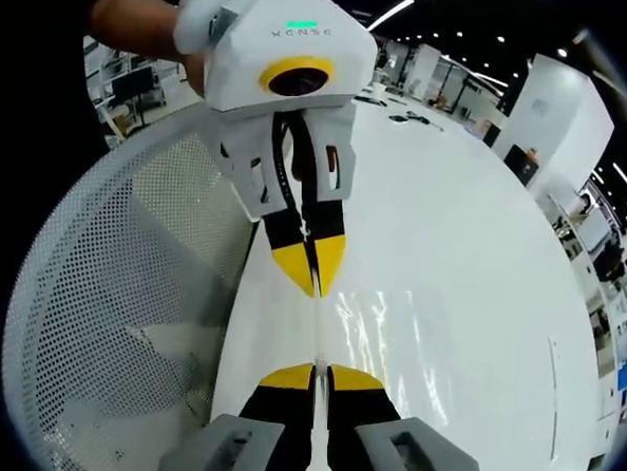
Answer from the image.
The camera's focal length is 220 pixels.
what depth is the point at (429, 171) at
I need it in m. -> It's roughly 0.480 meters from the lens.
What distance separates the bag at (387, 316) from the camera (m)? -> Roughly 0.220 meters from the viewpoint.
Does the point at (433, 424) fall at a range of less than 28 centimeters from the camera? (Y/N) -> Y
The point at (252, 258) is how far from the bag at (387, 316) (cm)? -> roughly 16.2 centimeters
